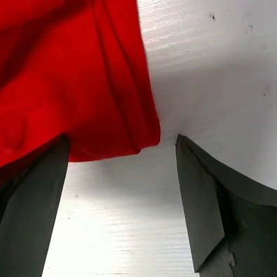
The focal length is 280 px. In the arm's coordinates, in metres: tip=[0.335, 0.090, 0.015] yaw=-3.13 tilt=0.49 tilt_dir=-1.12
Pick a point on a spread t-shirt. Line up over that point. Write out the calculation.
Spread t-shirt: at (13, 29)
Where the gripper would land: (123, 139)
Error right in the image ≈ -0.046 m
Error up in the image ≈ 0.060 m
Image right, in the arm's axes = (cos(yaw), sin(yaw)) = (cos(-3.13), sin(-3.13)) = (-1.000, -0.012)
Image up, in the arm's axes = (-sin(yaw), cos(yaw)) = (0.012, -1.000)
Move = error right × image right + error up × image up = -0.046 × (-1.000, -0.012) + 0.060 × (0.012, -1.000) = (0.047, -0.059) m
Goal = tip + move = (0.335, 0.090) + (0.047, -0.059) = (0.382, 0.031) m
Distance to move = √(0.047² + (-0.059)²) = 0.075 m
Lined up to begin with (within 0.02 m)? 0.075 ≥ 0.02, so no
